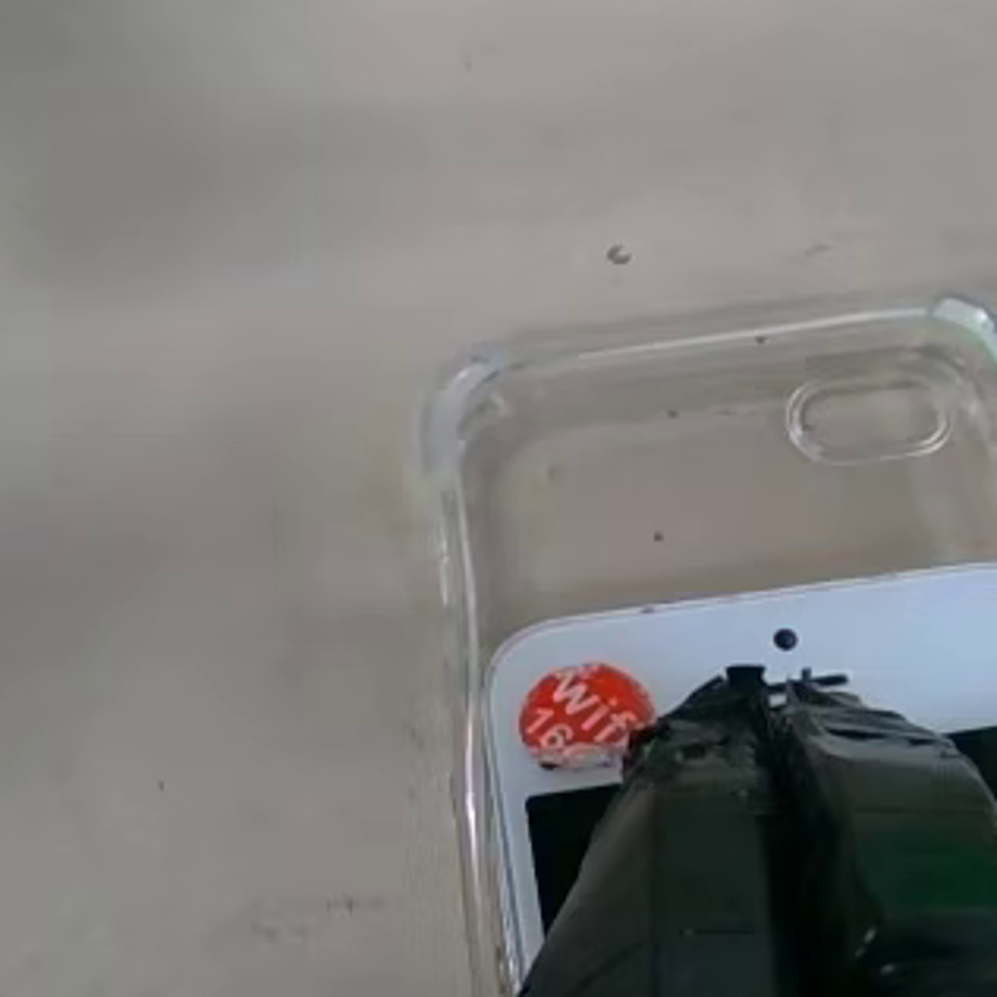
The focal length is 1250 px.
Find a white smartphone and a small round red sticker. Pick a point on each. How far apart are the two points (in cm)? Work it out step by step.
White smartphone: pixel (910, 646), depth ≈ 10.7 cm
Small round red sticker: pixel (583, 709), depth ≈ 10.1 cm
Difference across the image ≈ 2.8 cm
Depth difference = 10.7 − 10.1 = 0.6 cm
Distance = √(difference across the image² + depth difference²) = √(2.8² + 0.6²) = 2.9 cm
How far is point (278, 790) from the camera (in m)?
0.103
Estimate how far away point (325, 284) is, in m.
0.117
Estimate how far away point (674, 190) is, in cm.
12.4
